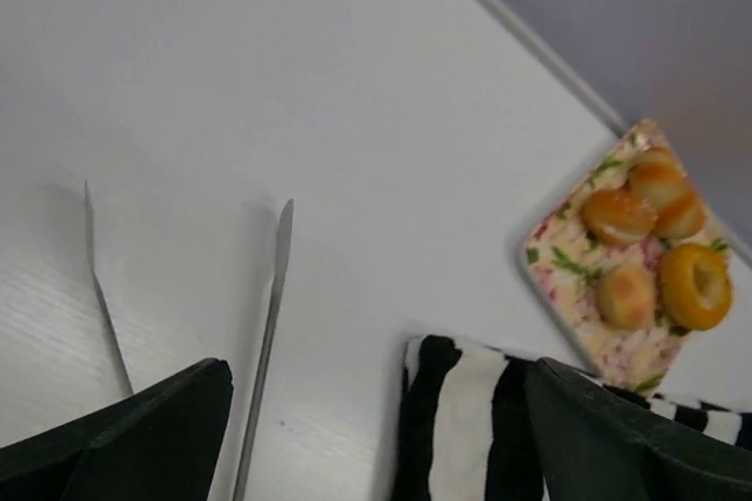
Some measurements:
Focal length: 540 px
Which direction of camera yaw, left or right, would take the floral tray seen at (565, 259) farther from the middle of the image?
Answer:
left
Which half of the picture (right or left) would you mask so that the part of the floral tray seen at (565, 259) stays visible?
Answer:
left
